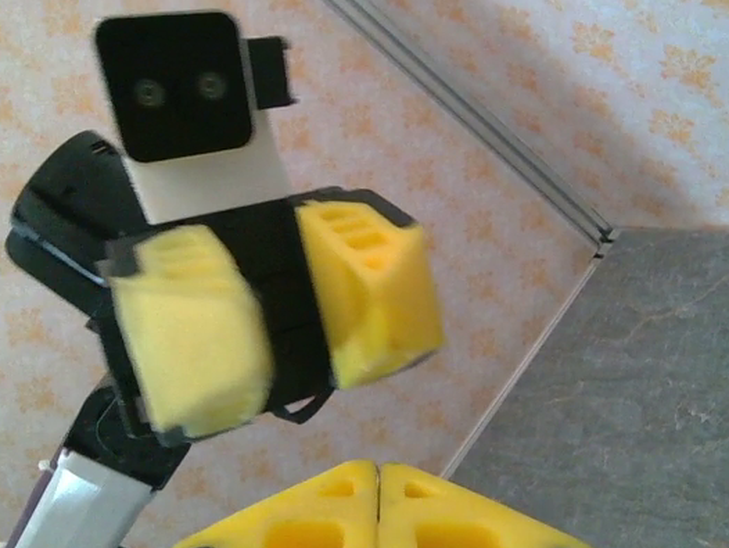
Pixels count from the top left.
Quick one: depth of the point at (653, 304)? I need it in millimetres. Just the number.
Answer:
646
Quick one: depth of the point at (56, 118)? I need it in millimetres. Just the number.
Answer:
710
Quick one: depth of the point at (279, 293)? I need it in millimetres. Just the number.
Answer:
182
